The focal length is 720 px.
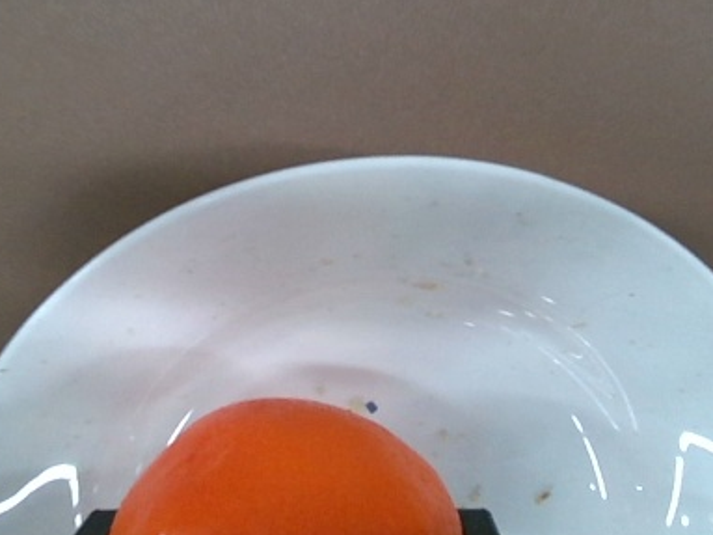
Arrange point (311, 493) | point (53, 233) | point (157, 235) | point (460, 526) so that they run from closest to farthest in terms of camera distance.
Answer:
point (311, 493) → point (460, 526) → point (157, 235) → point (53, 233)

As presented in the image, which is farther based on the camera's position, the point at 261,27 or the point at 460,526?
the point at 261,27

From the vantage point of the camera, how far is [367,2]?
0.583ft

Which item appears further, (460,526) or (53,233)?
(53,233)

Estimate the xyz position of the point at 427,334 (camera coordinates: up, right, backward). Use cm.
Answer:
(-1.8, 1.9, -19.8)

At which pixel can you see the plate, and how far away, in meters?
[628,351], 0.189 meters

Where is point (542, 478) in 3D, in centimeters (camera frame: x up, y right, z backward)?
(-6.2, 5.4, -21.2)

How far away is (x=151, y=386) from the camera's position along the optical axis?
0.623 feet

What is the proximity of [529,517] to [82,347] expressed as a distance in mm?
137

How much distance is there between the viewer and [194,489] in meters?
0.118

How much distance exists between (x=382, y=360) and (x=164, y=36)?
0.334 ft

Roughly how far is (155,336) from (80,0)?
0.275 feet

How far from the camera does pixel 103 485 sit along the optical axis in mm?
196

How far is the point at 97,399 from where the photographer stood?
185 mm

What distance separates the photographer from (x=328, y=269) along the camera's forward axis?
18.2 centimetres

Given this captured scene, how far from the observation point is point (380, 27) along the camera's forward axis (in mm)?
180

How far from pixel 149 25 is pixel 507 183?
9.4 cm

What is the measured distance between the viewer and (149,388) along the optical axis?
0.190m
